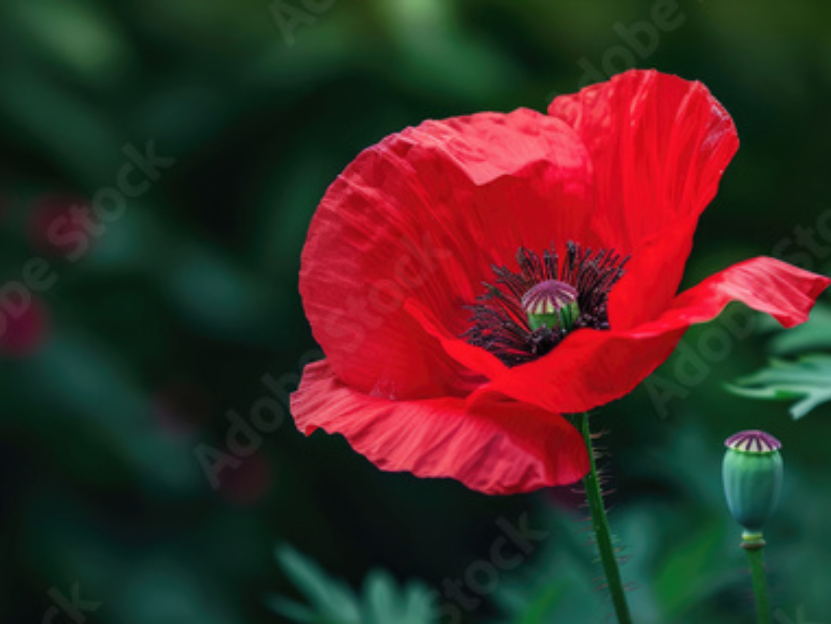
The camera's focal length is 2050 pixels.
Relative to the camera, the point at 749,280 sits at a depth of 0.294 m.
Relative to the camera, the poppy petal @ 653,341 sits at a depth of 0.291 m.
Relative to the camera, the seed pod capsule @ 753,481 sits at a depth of 0.308 m.
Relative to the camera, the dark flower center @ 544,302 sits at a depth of 0.314 m.
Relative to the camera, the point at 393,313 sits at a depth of 0.319 m.
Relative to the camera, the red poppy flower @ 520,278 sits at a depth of 0.331 m.
